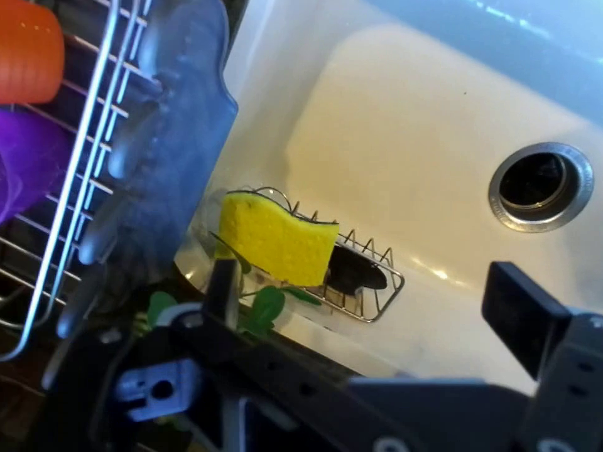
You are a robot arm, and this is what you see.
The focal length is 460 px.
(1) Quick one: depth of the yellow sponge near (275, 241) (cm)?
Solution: 45.1 centimeters
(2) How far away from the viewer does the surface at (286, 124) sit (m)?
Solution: 0.563 meters
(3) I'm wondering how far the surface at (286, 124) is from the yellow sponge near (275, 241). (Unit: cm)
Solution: 17.9 centimeters
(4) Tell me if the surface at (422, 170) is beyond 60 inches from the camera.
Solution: no
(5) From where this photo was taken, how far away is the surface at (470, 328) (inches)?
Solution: 25.1 inches
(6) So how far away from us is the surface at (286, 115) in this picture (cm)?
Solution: 55.8 centimeters
